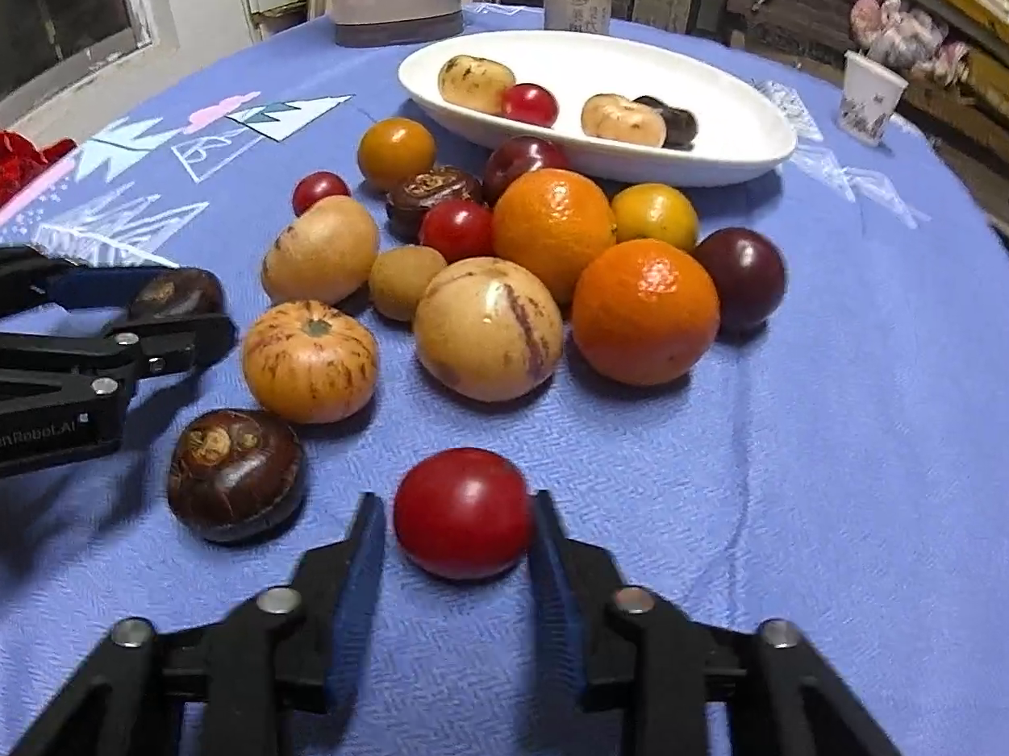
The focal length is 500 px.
(1) closer one? the striped tan fruit / the red tomato
Solution: red tomato
(2) Could a parallel gripper set to 0.5 inches close around the red tomato? True or false?
Solution: False
(3) Could you work out the distance between the red tomato at x=462, y=513 and the striped tan fruit at x=310, y=361 (inches)?
Solution: 2.3
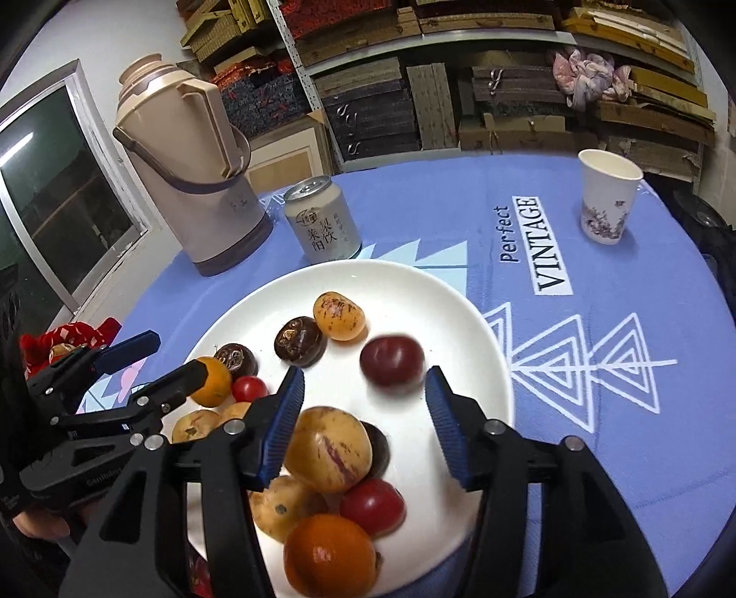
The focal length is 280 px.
(4) closer one? the tall beige thermos / the dark red plum
Solution: dark red plum
(5) Could a parallel gripper set to 3 inches close around the dark red plum? True or false?
Solution: True
(6) Could you work out the distance between the tall beige thermos at x=189, y=161 and the white plate at x=460, y=318 (inches)?
Solution: 14.9
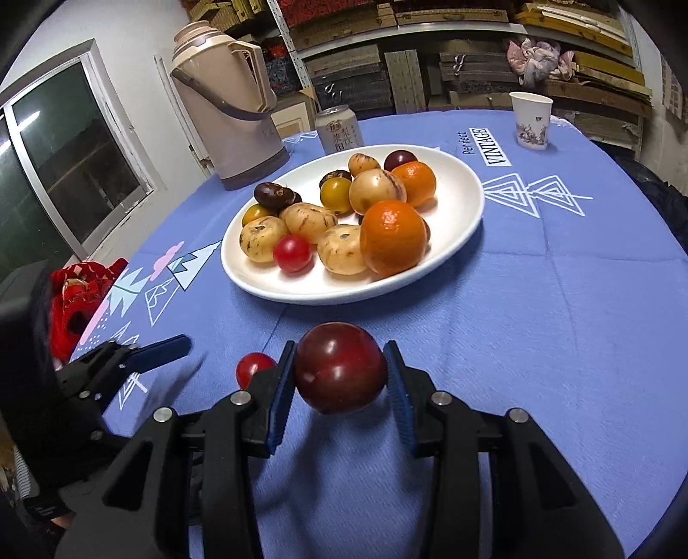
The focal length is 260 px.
(7) closer one? the paper cup / the tall beige thermos jug
Solution: paper cup
(8) Could you work out the distance between the white oval plate at x=469, y=207 and the desk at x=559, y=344 (inches)?
Solution: 5.2
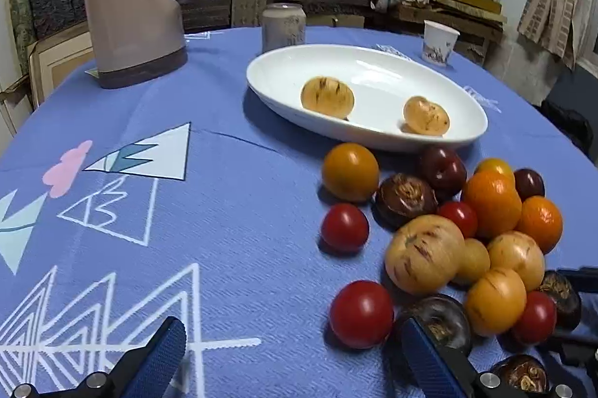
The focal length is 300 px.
(9) closer one? the paper cup / the white oval dish
Solution: white oval dish
(10) Could you work out the distance between the can at x=284, y=27 and the white oval dish at x=390, y=70 (inches)?
Solution: 6.3
